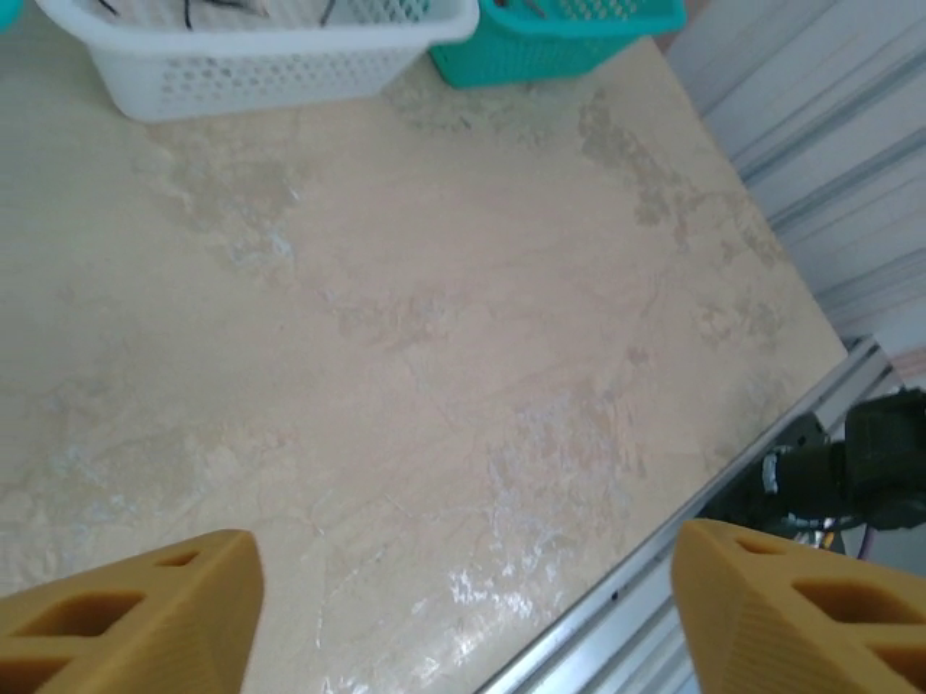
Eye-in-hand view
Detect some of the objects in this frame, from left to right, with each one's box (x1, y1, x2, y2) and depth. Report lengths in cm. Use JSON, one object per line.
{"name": "white plastic basket", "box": [38, 0, 479, 123], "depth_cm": 29.4}
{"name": "teal plastic basket", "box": [431, 0, 686, 88], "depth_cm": 43.5}

